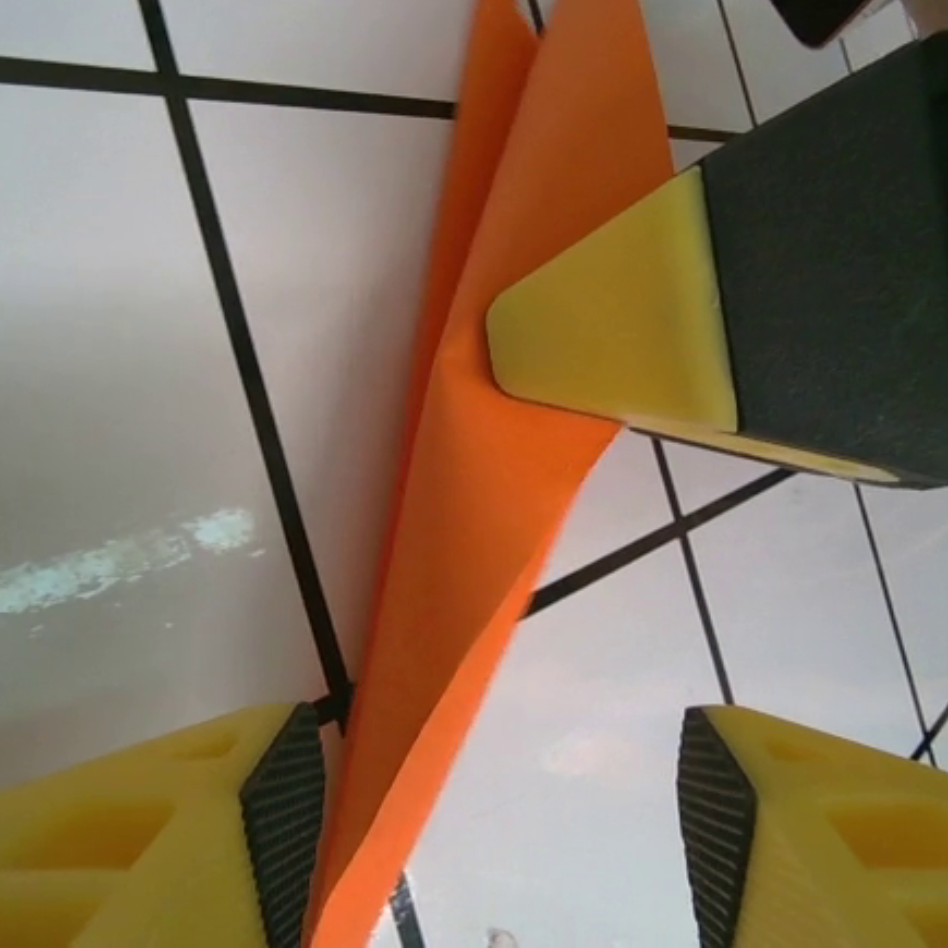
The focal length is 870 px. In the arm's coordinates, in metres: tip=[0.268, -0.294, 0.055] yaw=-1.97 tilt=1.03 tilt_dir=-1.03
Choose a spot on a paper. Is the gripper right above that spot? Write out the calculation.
Paper: pixel (515, 515)
Where the gripper would land: (276, 731)
Offset right in the picture ≈ 0.024 m
Offset up in the picture ≈ 0.032 m
Picture right, in the arm's axes = (cos(yaw), sin(yaw)) = (cos(-1.97), sin(-1.97)) = (-0.389, -0.921)
Picture up, in the arm's axes = (-sin(yaw), cos(yaw)) = (0.921, -0.389)
Move = offset right × picture right + offset up × picture up = 0.024 × (-0.389, -0.921) + 0.032 × (0.921, -0.389) = (0.020, -0.035) m
Target = tip + move = (0.268, -0.294) + (0.020, -0.035) = (0.288, -0.329) m
Length of the move = √(0.020² + (-0.035)²) = 0.040 m
Lined up (within 0.02 m)? 0.040 ≥ 0.02, so no
